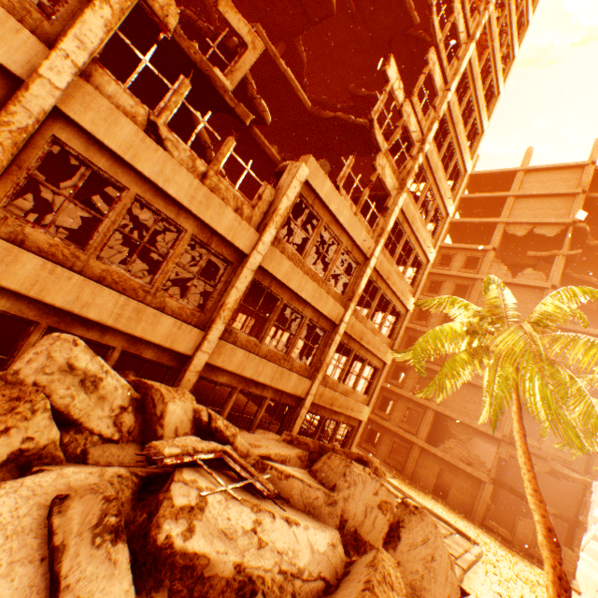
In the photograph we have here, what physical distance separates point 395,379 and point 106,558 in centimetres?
3044

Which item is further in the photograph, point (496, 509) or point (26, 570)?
point (496, 509)

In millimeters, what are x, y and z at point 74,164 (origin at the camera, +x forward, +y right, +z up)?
(8844, -6647, 3966)

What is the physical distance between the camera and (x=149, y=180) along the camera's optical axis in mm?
6191

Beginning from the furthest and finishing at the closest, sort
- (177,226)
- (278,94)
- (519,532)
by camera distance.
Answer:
(519,532)
(278,94)
(177,226)

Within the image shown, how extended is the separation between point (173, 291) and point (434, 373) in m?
22.5

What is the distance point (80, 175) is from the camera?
9.62 m

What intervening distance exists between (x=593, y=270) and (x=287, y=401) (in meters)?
34.4

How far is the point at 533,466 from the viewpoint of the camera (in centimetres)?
2000

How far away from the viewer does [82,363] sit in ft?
14.6

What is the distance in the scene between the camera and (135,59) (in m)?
7.86

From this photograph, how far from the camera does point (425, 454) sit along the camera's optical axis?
23938mm

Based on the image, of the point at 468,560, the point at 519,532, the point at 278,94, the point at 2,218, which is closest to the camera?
the point at 2,218

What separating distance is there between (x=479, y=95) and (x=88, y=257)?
20.4m

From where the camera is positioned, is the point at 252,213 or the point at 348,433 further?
the point at 348,433

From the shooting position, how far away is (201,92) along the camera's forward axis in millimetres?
7387

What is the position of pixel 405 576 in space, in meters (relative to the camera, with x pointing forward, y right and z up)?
(6.07, 2.15, -5.64)

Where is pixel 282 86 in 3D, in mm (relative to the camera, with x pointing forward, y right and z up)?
(14289, -781, 10159)

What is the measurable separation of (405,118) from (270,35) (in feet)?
30.4

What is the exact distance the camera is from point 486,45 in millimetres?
16156

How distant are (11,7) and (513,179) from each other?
38234 millimetres

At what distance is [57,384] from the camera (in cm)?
419

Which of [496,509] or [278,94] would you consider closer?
[278,94]
